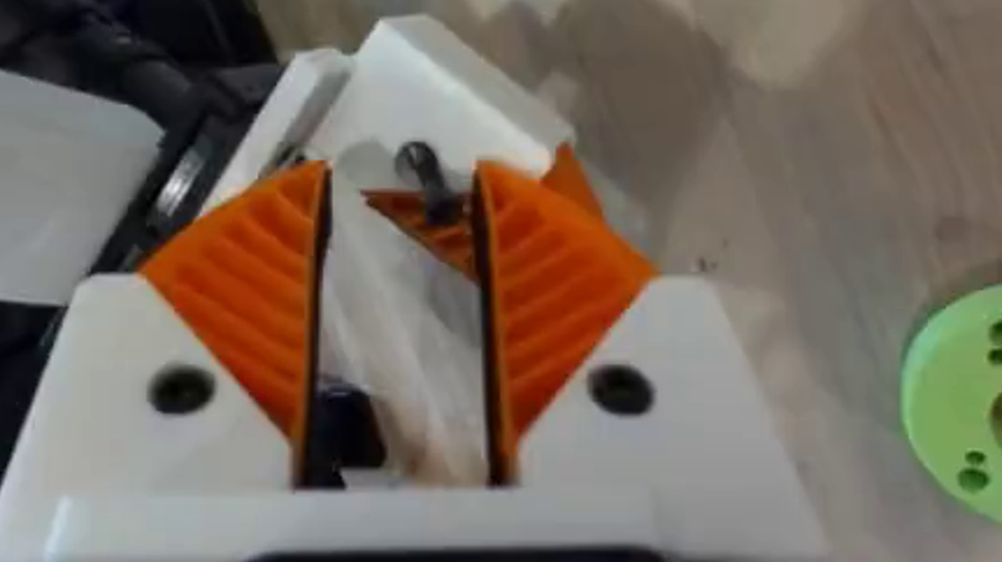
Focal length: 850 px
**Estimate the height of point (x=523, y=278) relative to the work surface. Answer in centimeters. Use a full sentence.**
Point (x=523, y=278) is 23.9 cm above the work surface.

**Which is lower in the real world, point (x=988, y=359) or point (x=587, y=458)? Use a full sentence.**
The one that's lower is point (x=988, y=359).

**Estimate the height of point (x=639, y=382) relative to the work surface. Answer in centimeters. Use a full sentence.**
Point (x=639, y=382) is 25.1 cm above the work surface.

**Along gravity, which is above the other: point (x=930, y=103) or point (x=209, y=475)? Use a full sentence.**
The one that's higher is point (x=209, y=475).

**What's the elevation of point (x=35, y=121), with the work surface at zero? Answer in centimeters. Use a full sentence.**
Measured up from the work surface, point (x=35, y=121) is at 21.5 cm.

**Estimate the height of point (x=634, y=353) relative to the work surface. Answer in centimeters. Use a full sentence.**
Measured up from the work surface, point (x=634, y=353) is at 24.8 cm.

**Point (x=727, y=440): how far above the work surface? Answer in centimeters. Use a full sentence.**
Measured up from the work surface, point (x=727, y=440) is at 25.5 cm.

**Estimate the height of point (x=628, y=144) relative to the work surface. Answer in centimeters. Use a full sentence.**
Measured up from the work surface, point (x=628, y=144) is at 0.0 cm.

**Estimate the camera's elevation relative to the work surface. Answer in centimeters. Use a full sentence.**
The lens's height over the work surface is 33.7 cm.

